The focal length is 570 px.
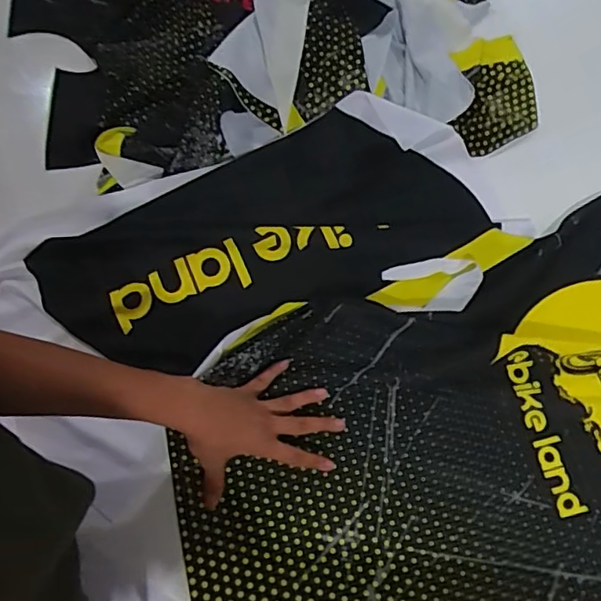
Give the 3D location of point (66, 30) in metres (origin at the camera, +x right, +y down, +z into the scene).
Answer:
(-0.350, -0.405, 0.854)

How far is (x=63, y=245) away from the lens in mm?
727

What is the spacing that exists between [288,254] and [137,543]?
36.6 centimetres

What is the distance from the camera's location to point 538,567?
604mm

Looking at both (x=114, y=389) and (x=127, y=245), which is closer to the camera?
(x=114, y=389)

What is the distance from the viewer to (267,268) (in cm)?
71.2

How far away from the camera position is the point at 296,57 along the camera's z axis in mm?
725

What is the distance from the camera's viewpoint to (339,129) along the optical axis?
740 millimetres

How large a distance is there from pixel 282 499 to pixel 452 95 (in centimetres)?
55.3

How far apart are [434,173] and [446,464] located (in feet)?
1.171

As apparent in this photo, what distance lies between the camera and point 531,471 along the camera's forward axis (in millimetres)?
632

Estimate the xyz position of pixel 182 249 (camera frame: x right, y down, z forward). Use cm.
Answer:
(-14.7, -6.4, 71.7)

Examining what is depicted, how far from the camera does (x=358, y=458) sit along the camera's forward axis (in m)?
0.641

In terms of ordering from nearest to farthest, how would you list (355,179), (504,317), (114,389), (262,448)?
(114,389), (262,448), (504,317), (355,179)

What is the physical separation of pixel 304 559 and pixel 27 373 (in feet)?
1.105

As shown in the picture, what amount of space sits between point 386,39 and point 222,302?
16.38 inches

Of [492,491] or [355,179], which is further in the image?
[355,179]

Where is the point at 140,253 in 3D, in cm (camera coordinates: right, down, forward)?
(-20.0, -5.9, 72.1)

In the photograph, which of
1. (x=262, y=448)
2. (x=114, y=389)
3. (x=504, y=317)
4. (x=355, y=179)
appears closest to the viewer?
(x=114, y=389)

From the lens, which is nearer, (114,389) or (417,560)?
(114,389)

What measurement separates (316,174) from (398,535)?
43.5 centimetres

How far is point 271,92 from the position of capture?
0.730 metres

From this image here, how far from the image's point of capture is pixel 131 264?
718mm
